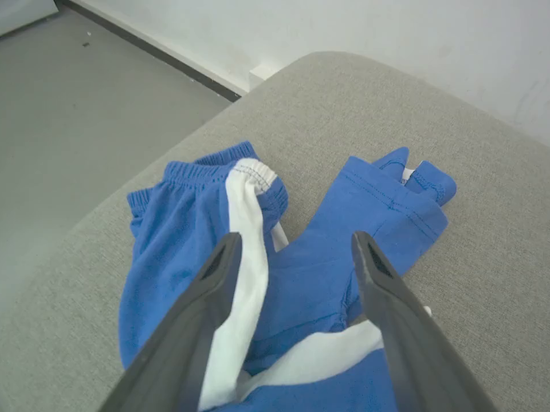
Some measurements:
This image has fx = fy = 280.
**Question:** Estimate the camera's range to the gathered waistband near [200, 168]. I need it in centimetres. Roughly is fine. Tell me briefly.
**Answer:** About 20 centimeters.

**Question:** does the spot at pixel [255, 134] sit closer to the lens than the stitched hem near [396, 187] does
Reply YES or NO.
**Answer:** NO

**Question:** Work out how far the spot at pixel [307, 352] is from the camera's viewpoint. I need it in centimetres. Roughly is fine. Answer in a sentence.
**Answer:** I'd estimate 15 centimeters.

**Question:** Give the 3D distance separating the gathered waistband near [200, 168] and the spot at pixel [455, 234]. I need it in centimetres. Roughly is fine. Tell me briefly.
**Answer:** Roughly 22 centimeters in a straight line.

